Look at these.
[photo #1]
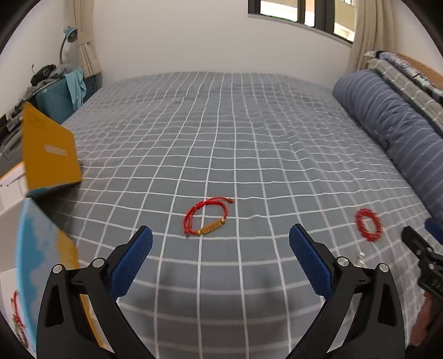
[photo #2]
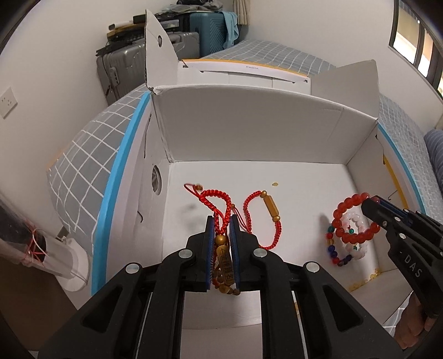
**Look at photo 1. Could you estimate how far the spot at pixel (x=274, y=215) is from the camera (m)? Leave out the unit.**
0.25

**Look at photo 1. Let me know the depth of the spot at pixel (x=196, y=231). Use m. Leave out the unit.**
0.22

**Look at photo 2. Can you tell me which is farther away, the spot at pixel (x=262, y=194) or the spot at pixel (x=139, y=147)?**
spot at pixel (x=262, y=194)

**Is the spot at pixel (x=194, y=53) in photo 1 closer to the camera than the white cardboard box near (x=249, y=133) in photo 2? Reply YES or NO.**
NO

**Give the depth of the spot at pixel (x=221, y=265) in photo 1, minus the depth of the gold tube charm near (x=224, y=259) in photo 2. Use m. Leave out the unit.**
0.10

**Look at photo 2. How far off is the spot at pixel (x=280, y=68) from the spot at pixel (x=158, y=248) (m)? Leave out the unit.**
0.46

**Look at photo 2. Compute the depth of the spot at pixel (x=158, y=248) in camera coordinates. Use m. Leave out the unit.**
0.17

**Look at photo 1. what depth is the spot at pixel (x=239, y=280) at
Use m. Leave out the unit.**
0.17

